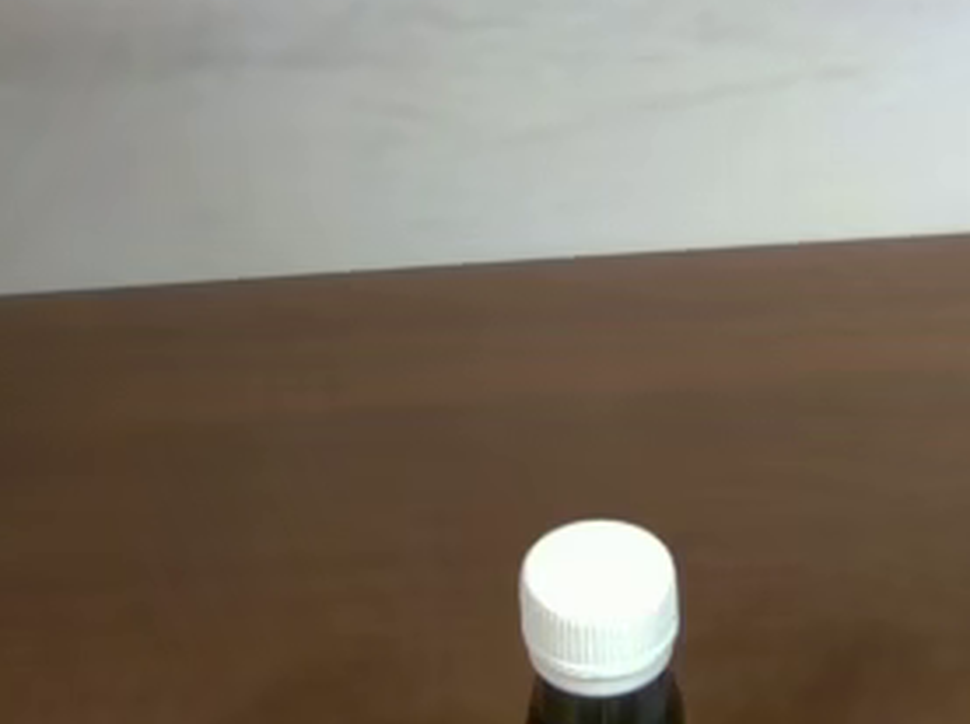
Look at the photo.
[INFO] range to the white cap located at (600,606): 20.7 cm.
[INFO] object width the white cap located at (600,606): 2.8 cm.
